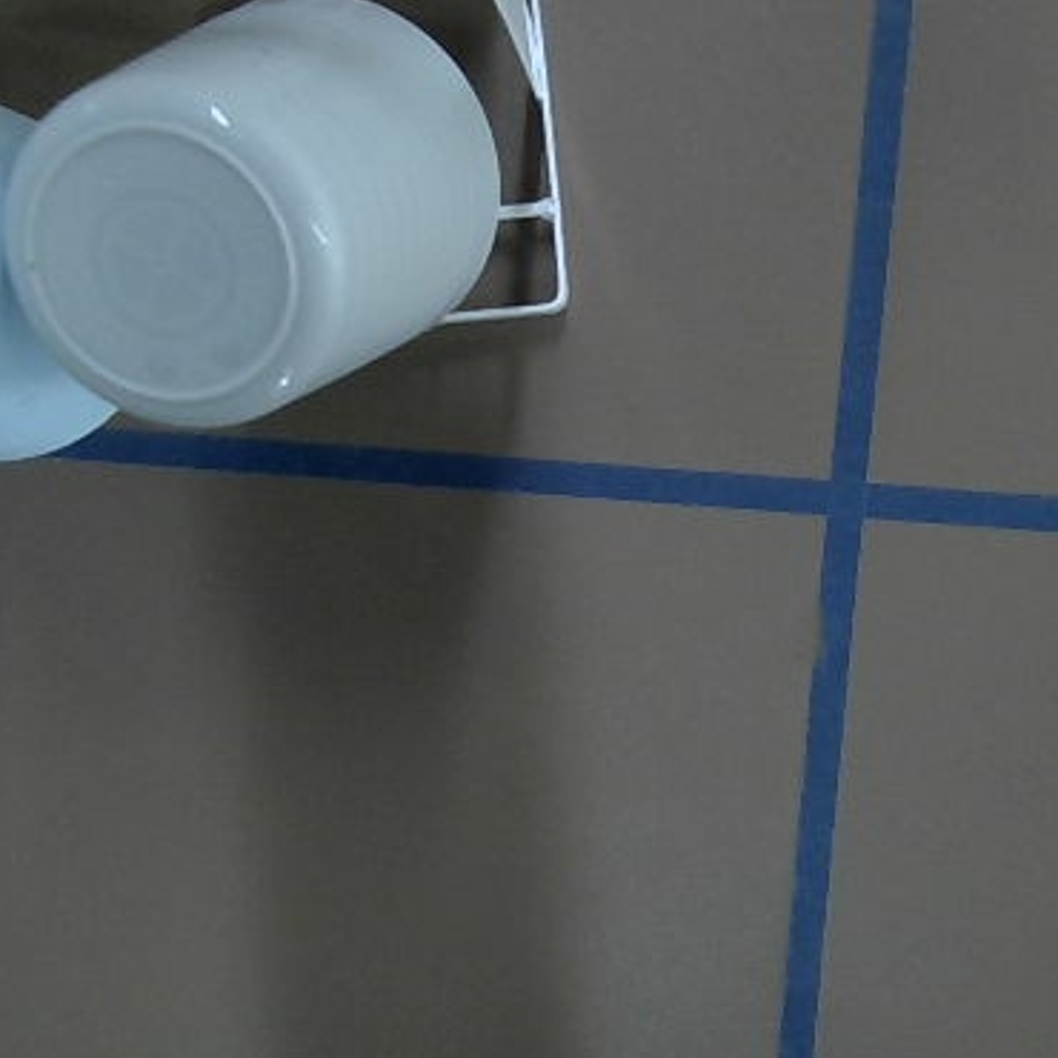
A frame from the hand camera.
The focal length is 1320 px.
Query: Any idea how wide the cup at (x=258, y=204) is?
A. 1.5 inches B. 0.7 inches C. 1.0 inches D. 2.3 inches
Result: D
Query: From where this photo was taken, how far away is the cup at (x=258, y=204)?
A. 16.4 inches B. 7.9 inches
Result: B
